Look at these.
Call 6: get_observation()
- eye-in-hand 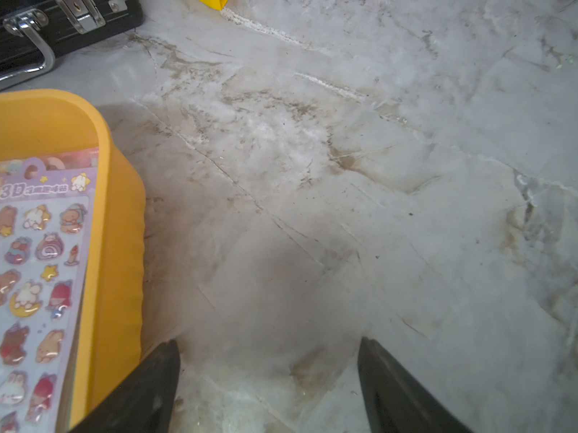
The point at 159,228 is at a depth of 181 millimetres.
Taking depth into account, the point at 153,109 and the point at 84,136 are 65 millimetres apart.
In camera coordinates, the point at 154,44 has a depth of 243 millimetres.
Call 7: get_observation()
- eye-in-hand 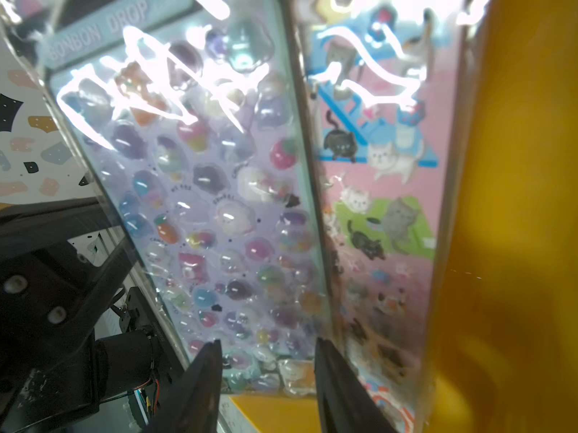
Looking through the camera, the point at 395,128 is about 68 millimetres away.
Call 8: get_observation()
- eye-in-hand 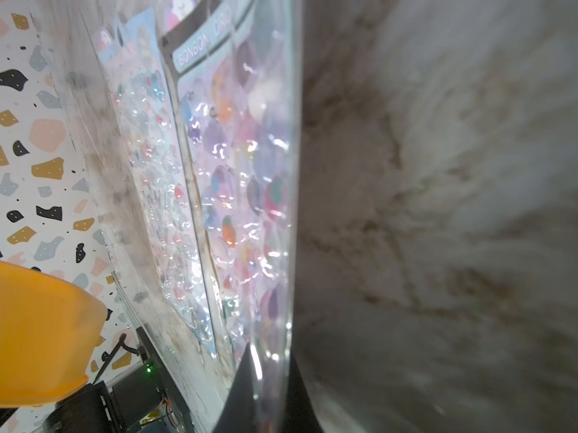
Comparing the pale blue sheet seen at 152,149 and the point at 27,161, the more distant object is the point at 27,161.
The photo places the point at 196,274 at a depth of 148 millimetres.
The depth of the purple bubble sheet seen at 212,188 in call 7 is 87 millimetres.
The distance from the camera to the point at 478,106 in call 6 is 224 millimetres.
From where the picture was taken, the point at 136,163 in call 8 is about 174 millimetres away.
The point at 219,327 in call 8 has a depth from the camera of 143 millimetres.
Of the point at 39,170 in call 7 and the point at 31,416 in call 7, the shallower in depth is the point at 31,416 in call 7.
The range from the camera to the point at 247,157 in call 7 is 81 millimetres.
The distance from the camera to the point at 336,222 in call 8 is 66 millimetres.
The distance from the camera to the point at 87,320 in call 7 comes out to 105 millimetres.
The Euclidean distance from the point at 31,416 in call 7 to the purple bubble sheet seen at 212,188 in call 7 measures 272 millimetres.
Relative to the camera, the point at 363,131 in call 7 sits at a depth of 71 millimetres.
